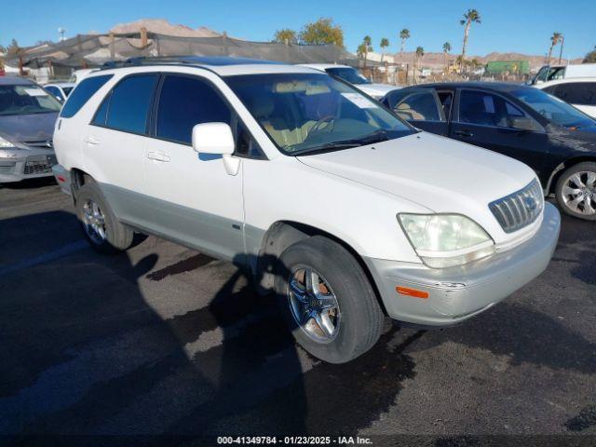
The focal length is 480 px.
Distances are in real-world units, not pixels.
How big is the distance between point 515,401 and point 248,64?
10.2 ft

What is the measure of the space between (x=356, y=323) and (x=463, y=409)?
2.41ft

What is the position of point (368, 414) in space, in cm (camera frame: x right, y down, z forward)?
(38, 104, 259)

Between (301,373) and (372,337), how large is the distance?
0.51 meters

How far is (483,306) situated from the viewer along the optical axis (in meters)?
2.63

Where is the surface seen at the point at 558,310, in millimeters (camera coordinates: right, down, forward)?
(2003, 670, 3664)

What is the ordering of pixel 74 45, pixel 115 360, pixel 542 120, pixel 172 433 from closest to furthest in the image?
pixel 172 433
pixel 115 360
pixel 542 120
pixel 74 45

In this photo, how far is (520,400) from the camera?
105 inches

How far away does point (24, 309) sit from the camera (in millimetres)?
3881

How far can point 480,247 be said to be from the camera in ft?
8.68

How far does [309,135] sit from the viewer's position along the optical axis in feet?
11.4

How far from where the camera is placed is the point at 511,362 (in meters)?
3.03

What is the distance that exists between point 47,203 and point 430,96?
594 centimetres

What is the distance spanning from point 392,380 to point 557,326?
4.71 ft

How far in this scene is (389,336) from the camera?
11.0ft

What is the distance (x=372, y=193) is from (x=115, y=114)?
2.80m

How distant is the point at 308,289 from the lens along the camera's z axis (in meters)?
3.05

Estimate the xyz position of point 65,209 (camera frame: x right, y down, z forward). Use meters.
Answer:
(-3.33, -0.21, 6.83)

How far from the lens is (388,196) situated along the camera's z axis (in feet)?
8.60

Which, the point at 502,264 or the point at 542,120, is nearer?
the point at 502,264

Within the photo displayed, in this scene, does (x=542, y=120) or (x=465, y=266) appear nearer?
(x=465, y=266)

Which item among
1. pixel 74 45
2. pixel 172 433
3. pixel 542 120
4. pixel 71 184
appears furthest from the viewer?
pixel 74 45

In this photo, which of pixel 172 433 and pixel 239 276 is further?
pixel 239 276
